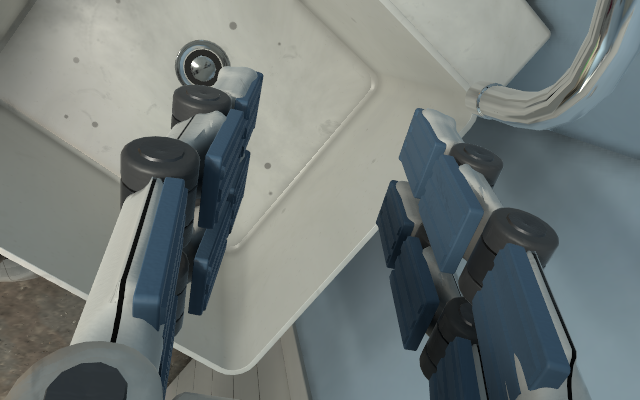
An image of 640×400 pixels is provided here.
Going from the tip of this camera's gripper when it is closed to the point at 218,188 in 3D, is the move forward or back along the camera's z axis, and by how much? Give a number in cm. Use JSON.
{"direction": "back", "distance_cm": 4.7}

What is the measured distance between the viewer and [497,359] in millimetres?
86

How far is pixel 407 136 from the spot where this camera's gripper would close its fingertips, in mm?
33

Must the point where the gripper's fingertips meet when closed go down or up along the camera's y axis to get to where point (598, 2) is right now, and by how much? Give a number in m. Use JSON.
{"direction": "up", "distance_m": 0.078}

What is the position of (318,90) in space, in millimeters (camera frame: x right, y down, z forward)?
(-3, -194, 840)

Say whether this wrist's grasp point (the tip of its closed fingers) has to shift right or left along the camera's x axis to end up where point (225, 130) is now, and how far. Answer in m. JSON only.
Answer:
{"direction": "left", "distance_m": 0.023}

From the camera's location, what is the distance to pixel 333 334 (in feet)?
3.413

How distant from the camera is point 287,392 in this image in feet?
3.436

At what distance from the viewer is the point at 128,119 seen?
79.8 centimetres

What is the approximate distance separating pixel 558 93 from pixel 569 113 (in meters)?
0.013

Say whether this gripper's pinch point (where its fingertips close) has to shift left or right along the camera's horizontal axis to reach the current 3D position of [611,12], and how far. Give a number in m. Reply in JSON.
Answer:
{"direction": "right", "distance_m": 0.119}

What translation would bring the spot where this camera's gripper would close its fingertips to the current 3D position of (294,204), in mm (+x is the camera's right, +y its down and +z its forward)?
(-47, 14, 689)

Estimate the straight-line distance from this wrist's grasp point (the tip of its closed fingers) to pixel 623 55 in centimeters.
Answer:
15.3

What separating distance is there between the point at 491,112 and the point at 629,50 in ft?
0.380

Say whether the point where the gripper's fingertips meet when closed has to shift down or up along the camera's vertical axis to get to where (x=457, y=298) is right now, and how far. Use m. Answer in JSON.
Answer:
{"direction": "down", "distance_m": 0.031}

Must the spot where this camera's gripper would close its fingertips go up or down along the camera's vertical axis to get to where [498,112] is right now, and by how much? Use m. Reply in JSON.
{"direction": "up", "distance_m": 0.051}

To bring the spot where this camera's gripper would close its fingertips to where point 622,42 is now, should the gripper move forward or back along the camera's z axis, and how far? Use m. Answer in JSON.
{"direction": "forward", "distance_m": 0.052}

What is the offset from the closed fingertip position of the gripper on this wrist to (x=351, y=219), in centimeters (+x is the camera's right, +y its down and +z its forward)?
(4.2, 3.3, 50.7)

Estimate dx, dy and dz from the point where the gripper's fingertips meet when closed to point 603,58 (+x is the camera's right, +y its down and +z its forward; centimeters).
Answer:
(12.4, -5.7, 6.1)
